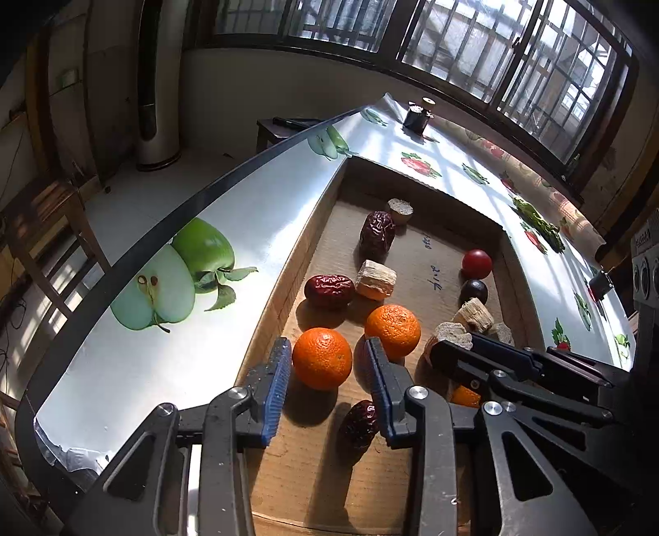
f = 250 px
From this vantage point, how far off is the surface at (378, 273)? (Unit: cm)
15.7 centimeters
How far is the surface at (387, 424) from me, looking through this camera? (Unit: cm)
6.8 centimeters
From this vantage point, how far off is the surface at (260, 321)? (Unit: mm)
107 millimeters
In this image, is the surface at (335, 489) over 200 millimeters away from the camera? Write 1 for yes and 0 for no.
0
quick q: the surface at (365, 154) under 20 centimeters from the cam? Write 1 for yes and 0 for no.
0
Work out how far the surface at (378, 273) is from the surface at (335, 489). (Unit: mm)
129 millimeters
